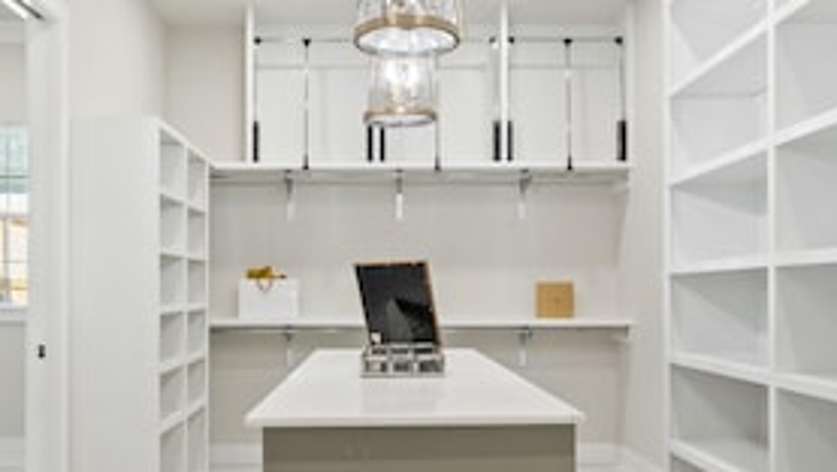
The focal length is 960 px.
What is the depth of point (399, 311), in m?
2.783
